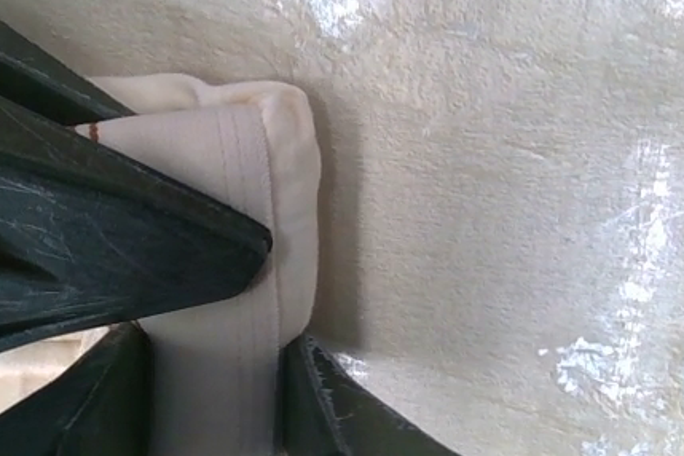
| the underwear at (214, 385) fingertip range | 0.018 m |
